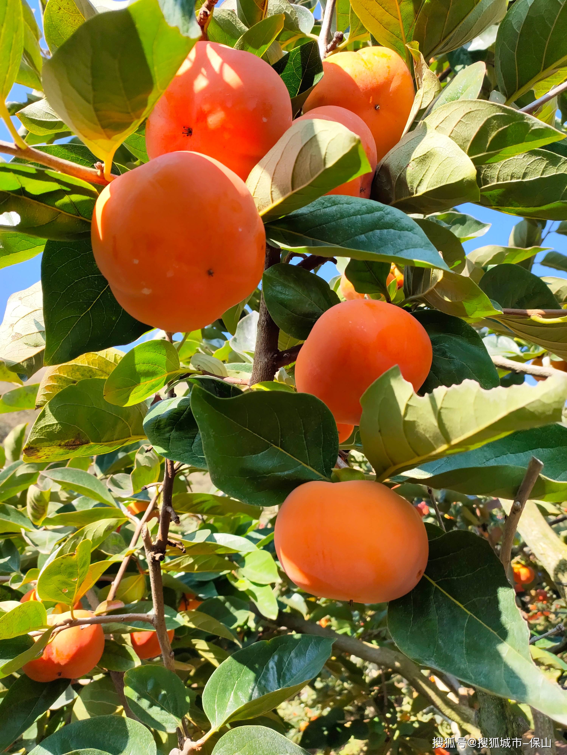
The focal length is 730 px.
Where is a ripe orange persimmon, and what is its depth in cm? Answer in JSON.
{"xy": [179, 241], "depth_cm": 31.2}
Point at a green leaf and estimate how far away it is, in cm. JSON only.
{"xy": [355, 232], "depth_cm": 35.1}
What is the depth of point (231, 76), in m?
0.363
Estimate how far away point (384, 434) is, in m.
0.339
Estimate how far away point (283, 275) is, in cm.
41.4
